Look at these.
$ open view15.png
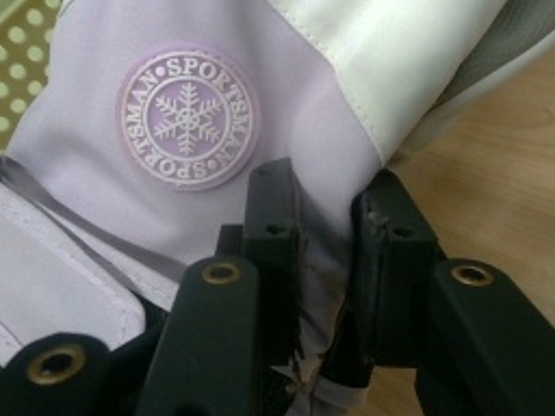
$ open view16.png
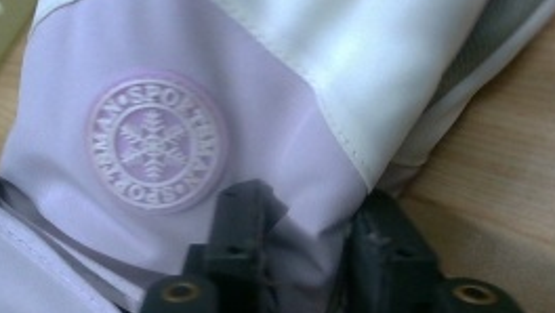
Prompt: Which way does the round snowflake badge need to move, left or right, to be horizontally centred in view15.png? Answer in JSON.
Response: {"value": "right"}

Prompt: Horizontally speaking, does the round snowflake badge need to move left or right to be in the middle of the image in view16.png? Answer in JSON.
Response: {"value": "right"}

